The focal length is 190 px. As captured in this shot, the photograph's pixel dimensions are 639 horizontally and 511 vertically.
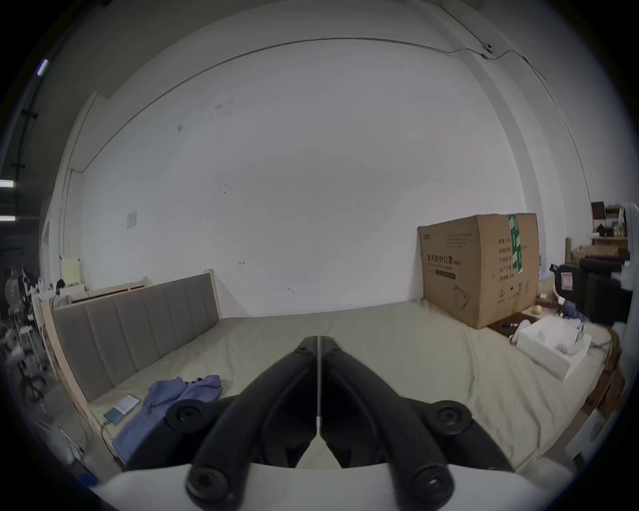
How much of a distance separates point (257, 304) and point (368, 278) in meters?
0.81

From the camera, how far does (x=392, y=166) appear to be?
119.5 cm

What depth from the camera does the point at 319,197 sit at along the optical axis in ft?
4.07

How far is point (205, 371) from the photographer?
0.57 metres

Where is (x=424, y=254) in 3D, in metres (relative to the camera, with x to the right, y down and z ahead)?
(0.709, -0.013, 1.164)

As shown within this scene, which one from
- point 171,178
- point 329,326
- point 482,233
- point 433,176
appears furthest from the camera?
point 171,178

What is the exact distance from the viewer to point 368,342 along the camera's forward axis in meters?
0.75

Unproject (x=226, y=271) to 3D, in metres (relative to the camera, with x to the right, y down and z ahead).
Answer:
(-0.699, 0.112, 1.299)

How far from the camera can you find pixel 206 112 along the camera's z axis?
1.25m

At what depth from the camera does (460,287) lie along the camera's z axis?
762 mm

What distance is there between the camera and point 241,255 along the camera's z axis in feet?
4.22

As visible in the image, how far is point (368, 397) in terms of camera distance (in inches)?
2.17

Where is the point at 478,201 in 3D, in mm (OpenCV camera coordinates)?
(1284, -448, 1141)

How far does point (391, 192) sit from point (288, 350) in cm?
115.8

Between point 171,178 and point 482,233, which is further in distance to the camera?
point 171,178

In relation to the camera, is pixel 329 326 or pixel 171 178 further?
pixel 171 178

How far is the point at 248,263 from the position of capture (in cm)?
128.8

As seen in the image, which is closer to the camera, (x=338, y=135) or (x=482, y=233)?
(x=482, y=233)

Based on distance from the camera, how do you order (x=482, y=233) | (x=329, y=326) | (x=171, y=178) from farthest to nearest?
(x=171, y=178), (x=329, y=326), (x=482, y=233)

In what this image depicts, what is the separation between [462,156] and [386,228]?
0.97 m

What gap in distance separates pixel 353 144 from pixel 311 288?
1.07 metres

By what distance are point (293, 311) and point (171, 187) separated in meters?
1.54

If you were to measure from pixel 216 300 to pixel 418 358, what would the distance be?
1.35 meters
